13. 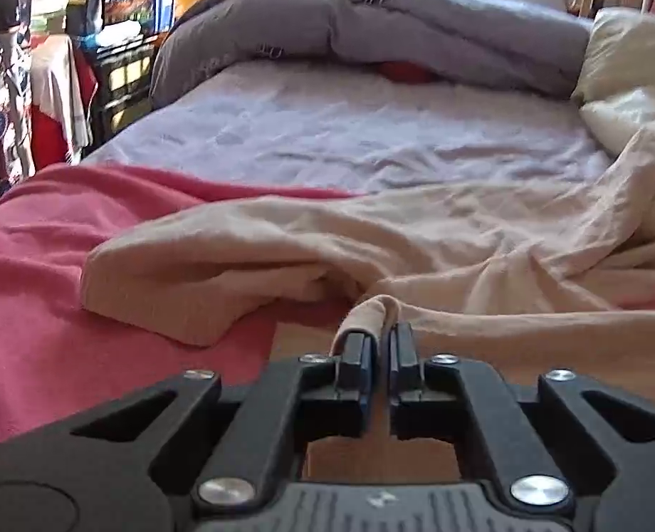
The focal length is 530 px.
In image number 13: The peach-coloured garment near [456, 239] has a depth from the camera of 35.1 cm.
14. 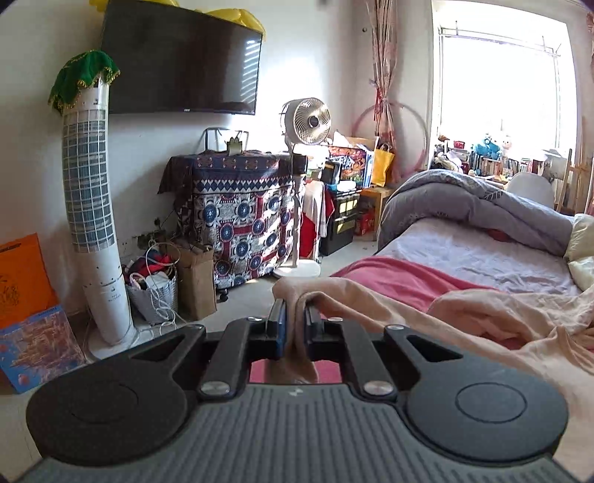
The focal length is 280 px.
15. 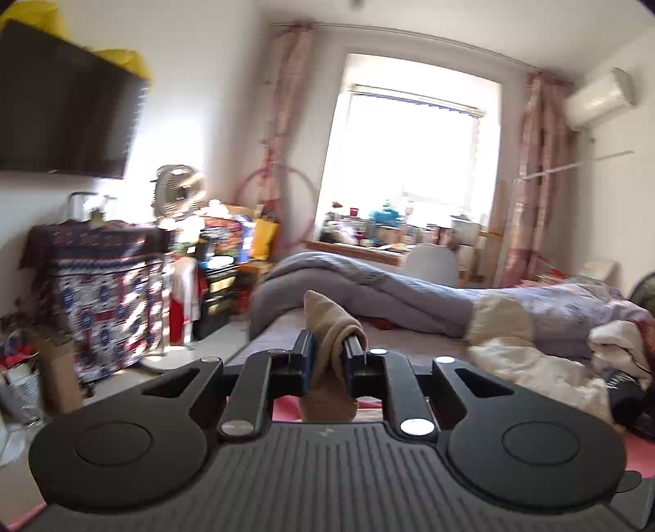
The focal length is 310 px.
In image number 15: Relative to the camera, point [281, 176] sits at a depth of 249.7 cm.
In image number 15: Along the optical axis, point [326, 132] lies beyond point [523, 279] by 37.8 cm.
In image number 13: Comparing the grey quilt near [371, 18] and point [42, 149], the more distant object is point [42, 149].
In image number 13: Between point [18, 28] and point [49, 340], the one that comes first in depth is point [49, 340].
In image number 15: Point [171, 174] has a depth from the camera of 113.5 cm.
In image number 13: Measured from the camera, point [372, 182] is 49.4 cm away.
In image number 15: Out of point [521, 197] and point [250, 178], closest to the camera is point [521, 197].
